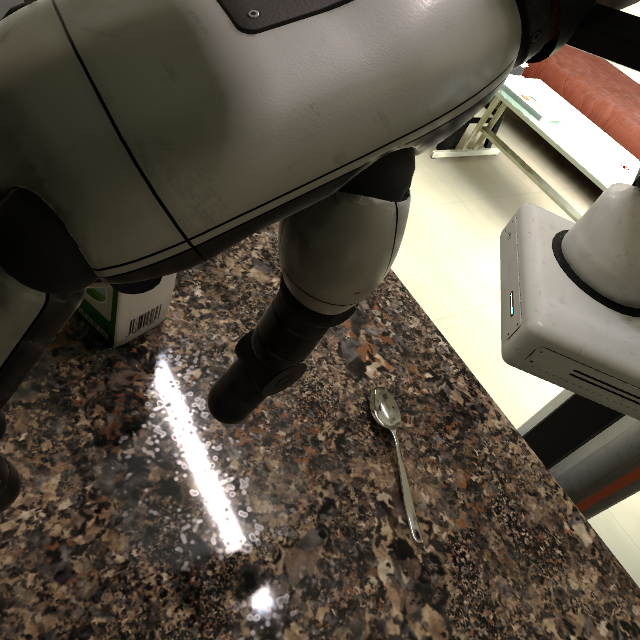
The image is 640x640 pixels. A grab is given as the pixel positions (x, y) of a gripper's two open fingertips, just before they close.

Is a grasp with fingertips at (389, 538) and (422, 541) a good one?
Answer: No

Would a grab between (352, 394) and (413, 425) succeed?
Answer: Yes

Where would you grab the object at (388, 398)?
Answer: [[376, 446], [405, 449]]

